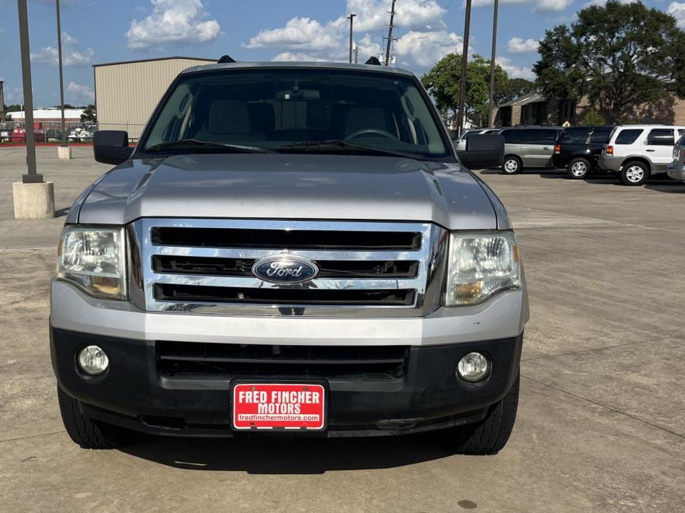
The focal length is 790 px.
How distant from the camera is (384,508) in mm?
3172

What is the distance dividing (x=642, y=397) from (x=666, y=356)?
3.31ft

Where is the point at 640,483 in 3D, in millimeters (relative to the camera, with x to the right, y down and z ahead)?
(1290, 985, 3498)

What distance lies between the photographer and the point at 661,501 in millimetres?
3331

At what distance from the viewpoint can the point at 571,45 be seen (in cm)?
6142

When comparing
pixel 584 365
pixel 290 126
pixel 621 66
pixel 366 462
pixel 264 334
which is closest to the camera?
pixel 264 334

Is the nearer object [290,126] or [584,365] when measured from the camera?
[290,126]

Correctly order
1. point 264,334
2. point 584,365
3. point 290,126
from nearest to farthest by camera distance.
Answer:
point 264,334 < point 290,126 < point 584,365

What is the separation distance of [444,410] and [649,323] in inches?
154

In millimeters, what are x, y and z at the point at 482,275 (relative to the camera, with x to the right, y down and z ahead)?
(545, 77, 3129)

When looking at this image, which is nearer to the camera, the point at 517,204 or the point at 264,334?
the point at 264,334

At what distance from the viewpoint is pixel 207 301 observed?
2.91m

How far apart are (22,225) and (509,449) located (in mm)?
9452

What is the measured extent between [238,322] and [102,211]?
74 cm

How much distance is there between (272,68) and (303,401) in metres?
2.47

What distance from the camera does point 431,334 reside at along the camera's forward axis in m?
2.93

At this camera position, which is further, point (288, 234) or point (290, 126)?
point (290, 126)

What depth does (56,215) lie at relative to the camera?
1262 centimetres

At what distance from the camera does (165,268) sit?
294cm

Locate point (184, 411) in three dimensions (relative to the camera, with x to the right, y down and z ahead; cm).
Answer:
(-58, 57, 289)

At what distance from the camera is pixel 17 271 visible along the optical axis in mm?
7908

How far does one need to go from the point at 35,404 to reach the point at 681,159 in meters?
18.6

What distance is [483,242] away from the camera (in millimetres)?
3155
